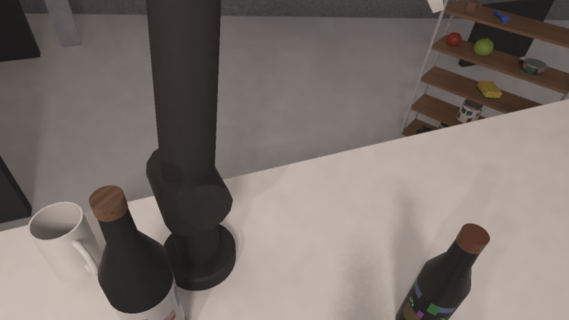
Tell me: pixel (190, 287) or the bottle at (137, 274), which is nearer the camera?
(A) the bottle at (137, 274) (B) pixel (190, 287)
A
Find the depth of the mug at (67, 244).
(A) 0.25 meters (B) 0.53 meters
B
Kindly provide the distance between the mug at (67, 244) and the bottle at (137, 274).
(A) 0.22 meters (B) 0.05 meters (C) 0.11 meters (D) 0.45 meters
A
